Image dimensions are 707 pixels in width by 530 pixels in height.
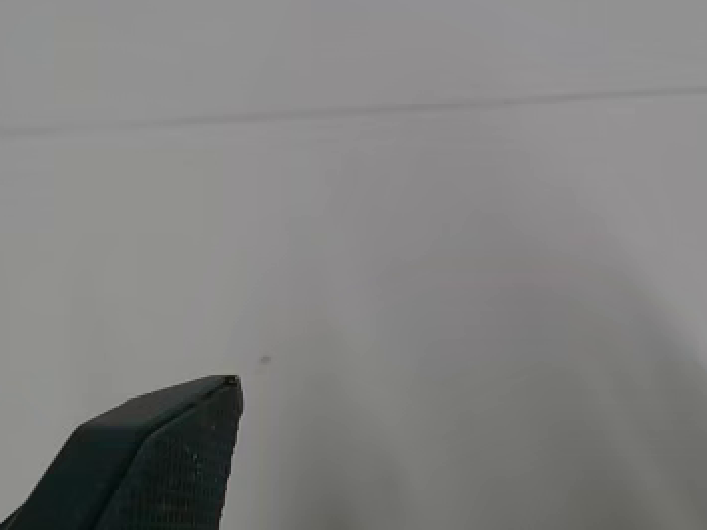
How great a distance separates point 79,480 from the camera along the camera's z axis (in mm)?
69

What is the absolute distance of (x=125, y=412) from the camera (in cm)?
8.3

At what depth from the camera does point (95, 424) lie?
0.257 ft

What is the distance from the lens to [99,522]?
65 millimetres

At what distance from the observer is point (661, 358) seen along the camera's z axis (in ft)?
0.578

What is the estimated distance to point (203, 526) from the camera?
88 mm
